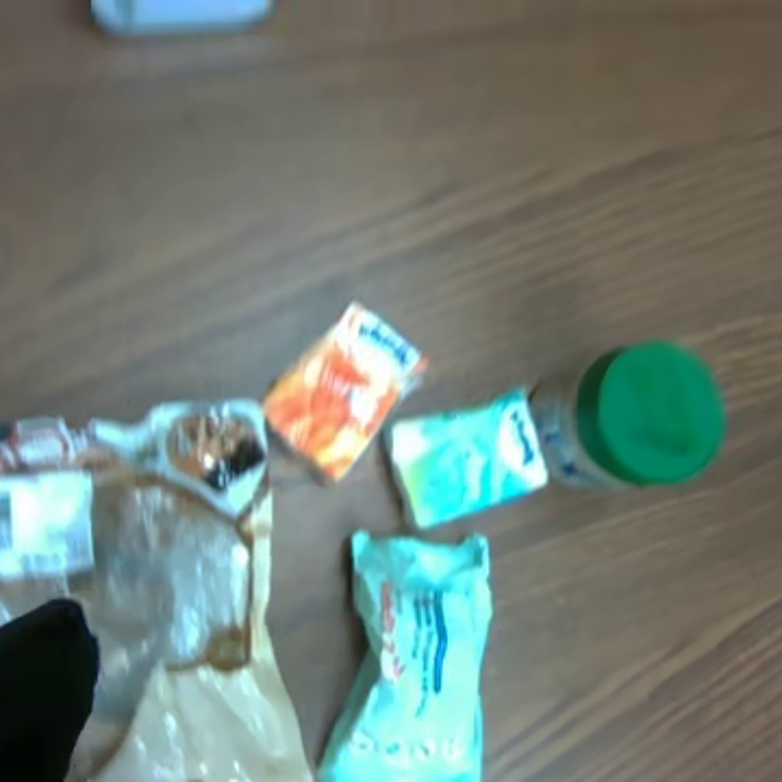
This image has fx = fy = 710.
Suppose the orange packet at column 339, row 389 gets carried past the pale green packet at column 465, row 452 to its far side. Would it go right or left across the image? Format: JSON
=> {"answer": "right"}
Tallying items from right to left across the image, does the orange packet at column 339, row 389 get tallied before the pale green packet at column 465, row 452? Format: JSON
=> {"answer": "no"}
